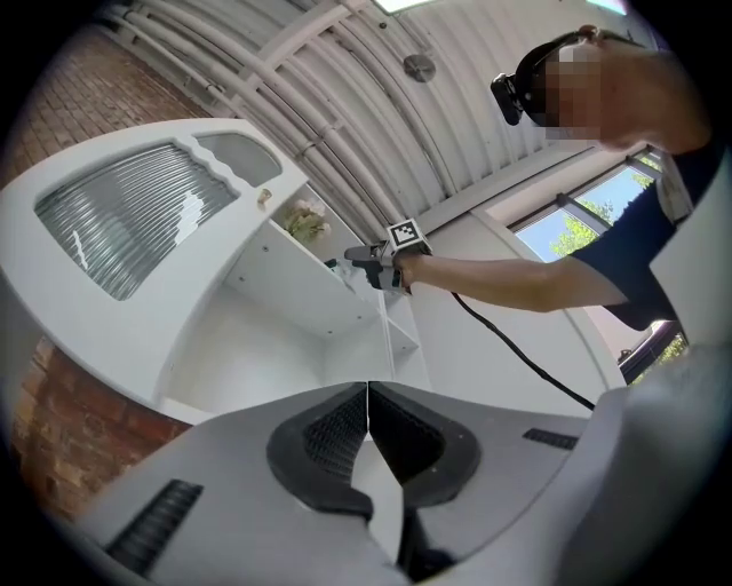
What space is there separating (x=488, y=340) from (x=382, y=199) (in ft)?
3.779

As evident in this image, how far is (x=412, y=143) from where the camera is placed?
119.8 cm

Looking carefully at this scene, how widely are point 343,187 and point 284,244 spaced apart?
3.198 ft

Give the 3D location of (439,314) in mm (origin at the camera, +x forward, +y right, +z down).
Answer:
(1090, 490, 145)

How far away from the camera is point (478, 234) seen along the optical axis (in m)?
1.235

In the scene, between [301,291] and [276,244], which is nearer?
[276,244]

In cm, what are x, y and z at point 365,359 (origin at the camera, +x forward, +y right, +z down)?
(48.0, -0.1, 19.6)

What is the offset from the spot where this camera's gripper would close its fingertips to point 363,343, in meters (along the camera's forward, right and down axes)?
(0.405, -0.016, 0.105)

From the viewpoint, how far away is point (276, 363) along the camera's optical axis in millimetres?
428

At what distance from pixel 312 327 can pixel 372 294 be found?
23.8 cm

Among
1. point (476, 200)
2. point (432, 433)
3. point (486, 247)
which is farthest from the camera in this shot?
point (476, 200)

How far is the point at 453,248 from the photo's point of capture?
1.326 m

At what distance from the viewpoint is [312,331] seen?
58.6 centimetres

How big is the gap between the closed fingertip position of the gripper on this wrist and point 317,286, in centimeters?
36.2

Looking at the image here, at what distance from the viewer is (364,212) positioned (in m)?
1.224

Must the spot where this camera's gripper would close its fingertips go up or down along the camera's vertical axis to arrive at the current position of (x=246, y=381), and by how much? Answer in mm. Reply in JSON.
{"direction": "down", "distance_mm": 161}

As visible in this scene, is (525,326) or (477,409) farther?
(525,326)

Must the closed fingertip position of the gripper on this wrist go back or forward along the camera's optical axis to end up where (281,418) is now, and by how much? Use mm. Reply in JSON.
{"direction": "back", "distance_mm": 54}

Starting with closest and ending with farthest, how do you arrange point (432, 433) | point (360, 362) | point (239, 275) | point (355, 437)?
1. point (432, 433)
2. point (355, 437)
3. point (239, 275)
4. point (360, 362)

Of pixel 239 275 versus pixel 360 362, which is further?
pixel 360 362

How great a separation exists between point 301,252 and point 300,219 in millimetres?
205

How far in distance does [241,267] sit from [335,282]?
24.0 centimetres

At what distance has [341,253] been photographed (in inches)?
28.85

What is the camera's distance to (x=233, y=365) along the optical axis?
333 mm

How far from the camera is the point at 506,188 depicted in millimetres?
1189

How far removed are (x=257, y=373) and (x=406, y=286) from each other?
418mm

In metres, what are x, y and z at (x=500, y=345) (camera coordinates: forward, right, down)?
(0.759, 0.711, 0.280)
